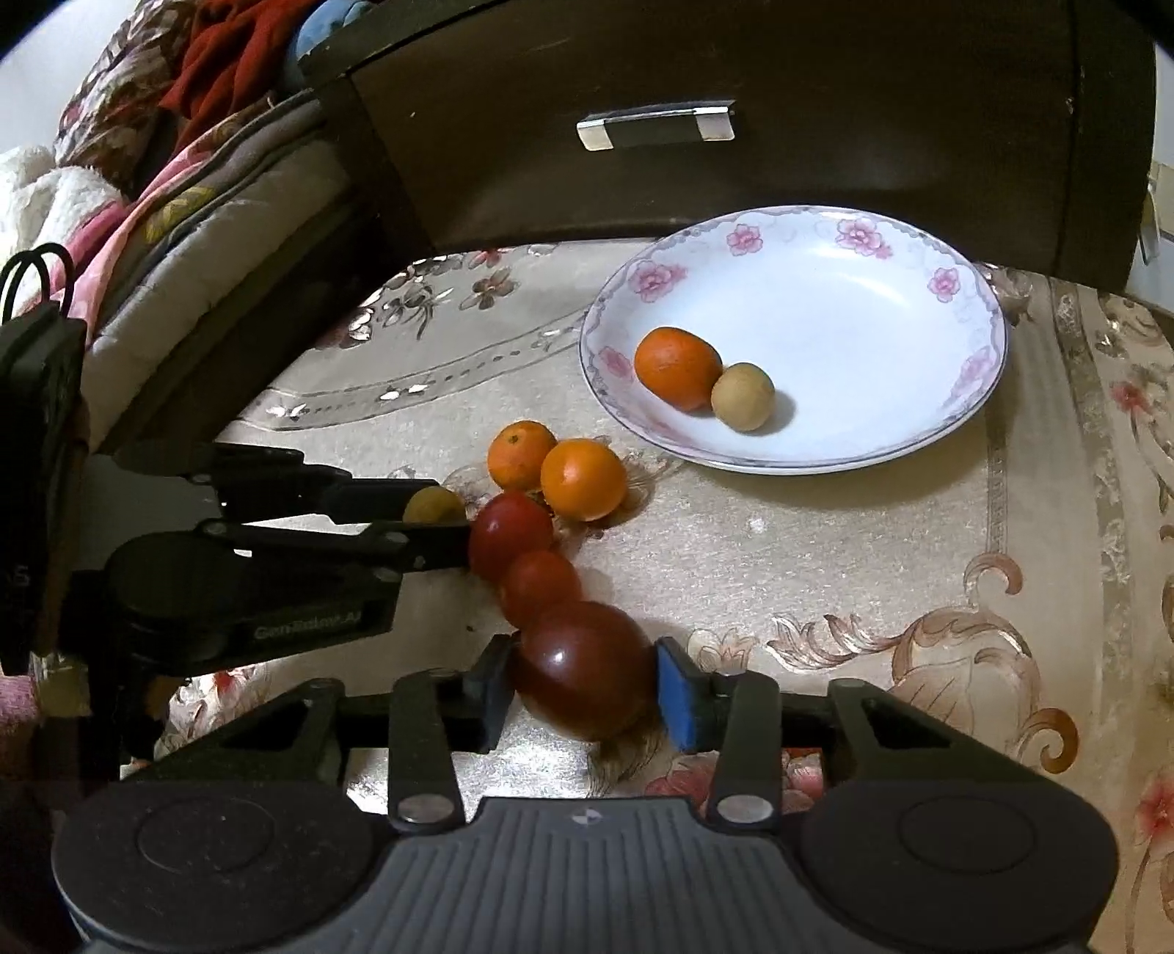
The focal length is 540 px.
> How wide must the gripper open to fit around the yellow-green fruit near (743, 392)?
~0.9 in
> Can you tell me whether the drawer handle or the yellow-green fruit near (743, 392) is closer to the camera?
The yellow-green fruit
